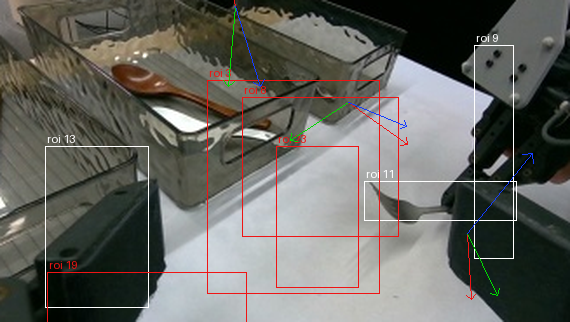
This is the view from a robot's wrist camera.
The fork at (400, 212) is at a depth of 30.5cm.
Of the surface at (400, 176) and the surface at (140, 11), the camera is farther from the surface at (140, 11).
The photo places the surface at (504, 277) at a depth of 8.1cm.
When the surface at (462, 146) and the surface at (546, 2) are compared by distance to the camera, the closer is the surface at (546, 2).
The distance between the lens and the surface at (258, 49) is 38.1cm.
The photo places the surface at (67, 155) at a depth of 31.9cm.
